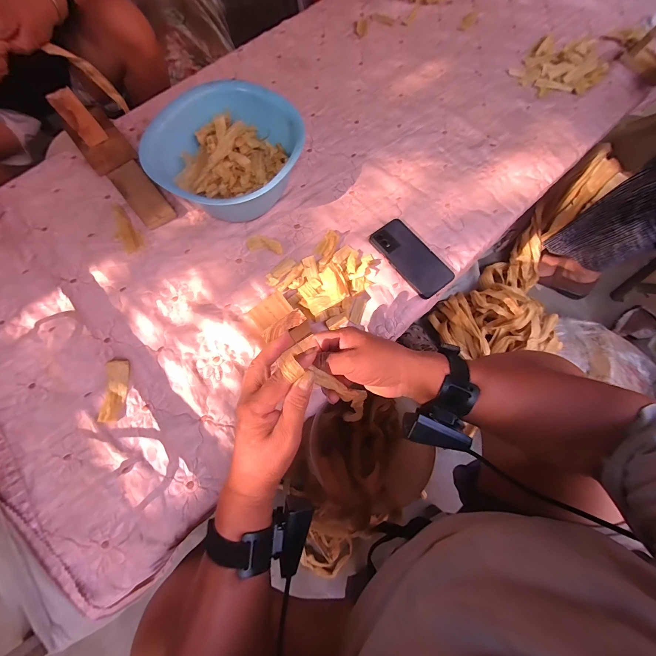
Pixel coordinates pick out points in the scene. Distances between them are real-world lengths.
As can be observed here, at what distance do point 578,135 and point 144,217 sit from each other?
0.93 m

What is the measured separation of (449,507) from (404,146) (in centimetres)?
87.6

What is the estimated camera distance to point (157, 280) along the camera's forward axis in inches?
21.20

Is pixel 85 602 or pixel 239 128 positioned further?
pixel 239 128

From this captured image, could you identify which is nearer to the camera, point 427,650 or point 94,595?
point 427,650

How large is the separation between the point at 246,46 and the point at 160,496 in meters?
1.00

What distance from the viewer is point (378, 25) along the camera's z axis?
2.457ft

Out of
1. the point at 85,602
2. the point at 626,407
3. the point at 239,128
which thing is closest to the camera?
the point at 626,407

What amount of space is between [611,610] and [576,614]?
0.02 meters

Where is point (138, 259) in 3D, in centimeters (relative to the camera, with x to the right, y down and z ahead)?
(-36.0, -13.0, 54.7)

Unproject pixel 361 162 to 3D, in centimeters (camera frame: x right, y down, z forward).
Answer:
(7.3, -35.7, 62.0)

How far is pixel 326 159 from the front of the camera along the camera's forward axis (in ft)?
2.04

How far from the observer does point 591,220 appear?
0.68 meters

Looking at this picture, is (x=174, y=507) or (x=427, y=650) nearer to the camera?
(x=427, y=650)

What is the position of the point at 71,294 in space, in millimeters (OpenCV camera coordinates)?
(-474, -63, 532)

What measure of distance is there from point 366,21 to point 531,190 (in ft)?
2.04

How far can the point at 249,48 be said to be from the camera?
0.71m

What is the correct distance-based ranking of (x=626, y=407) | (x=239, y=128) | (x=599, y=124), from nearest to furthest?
(x=626, y=407)
(x=239, y=128)
(x=599, y=124)

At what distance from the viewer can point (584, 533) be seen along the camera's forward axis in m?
0.23

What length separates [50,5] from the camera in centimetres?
55.1

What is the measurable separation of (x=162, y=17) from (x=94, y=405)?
1296mm

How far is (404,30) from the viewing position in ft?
2.47

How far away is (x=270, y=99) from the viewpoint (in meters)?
0.52
